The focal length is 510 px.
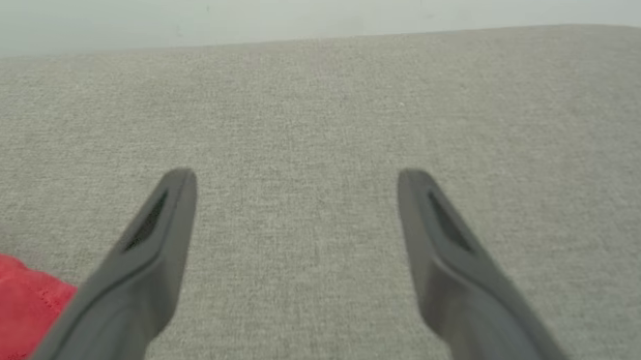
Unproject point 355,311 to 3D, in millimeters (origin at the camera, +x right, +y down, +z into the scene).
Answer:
(14, 52, 207)

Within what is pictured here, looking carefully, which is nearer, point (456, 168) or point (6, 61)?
point (456, 168)

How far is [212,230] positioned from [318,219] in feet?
0.164

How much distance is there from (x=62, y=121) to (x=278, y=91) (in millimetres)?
139

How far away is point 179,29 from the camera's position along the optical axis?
1.840ft

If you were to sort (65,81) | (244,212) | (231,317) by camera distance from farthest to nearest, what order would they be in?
(65,81)
(244,212)
(231,317)

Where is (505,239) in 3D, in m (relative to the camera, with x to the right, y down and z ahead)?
(0.083, 0.027, 0.236)

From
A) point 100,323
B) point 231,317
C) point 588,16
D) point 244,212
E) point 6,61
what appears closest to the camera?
point 100,323

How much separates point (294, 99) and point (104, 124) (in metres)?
0.120

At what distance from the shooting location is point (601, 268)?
22.5cm

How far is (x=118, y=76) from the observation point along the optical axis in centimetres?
36.4

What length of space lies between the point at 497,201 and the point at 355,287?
8.9 cm

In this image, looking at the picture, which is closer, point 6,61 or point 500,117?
point 500,117

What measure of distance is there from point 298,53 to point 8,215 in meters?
0.234

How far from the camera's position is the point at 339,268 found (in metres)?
0.222

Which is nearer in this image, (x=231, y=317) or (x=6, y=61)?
(x=231, y=317)

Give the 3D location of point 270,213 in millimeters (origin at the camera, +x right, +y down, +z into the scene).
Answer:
(-24, 16, 245)

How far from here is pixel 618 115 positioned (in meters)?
0.312

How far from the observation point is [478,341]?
75 millimetres

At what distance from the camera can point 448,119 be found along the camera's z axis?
12.06 inches

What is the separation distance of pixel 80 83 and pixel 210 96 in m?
0.105

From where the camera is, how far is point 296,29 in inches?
22.43

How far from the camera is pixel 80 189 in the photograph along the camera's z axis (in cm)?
26.0
